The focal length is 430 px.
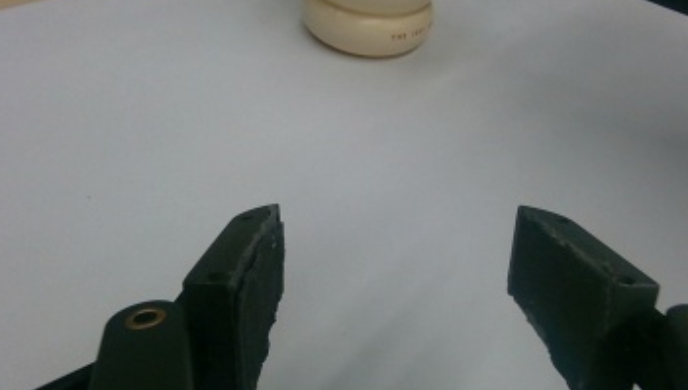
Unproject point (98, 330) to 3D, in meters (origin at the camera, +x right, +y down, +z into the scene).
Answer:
(-0.099, 0.055, 0.174)

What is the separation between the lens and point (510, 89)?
315mm

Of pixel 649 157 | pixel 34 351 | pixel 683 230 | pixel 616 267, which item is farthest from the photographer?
pixel 649 157

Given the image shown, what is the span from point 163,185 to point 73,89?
101 mm

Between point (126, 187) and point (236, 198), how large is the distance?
0.06 metres

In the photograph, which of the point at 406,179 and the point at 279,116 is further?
the point at 279,116

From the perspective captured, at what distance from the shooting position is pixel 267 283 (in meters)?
0.09

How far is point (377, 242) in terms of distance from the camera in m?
0.21

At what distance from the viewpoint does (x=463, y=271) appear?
208 millimetres

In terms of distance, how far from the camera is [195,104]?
0.881 feet

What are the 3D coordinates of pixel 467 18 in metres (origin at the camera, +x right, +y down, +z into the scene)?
(0.110, -0.156, 0.378)

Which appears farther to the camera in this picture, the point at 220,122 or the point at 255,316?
the point at 220,122

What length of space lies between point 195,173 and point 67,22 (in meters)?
0.18

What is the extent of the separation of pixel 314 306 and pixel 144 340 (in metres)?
0.13

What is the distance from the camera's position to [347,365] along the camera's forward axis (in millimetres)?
173

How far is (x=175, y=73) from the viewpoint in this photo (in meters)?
0.29

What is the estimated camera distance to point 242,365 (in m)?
0.07

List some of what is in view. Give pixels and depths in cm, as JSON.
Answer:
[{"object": "holder", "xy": [367, 20], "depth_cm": 29.7}]
